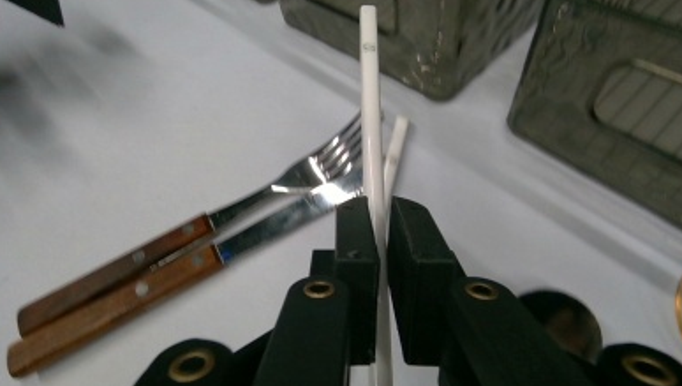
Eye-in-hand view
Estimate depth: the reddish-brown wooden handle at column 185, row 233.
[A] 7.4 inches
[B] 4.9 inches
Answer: A
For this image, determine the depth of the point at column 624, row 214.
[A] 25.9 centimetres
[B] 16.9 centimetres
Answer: B
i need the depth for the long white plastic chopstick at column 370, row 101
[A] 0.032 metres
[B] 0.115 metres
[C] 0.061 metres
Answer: B
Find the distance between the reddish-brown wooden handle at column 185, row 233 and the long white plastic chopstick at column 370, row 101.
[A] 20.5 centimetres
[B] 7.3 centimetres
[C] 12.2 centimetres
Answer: C
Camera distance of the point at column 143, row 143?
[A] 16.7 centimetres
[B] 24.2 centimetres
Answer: B
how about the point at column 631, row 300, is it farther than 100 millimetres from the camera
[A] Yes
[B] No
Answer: A
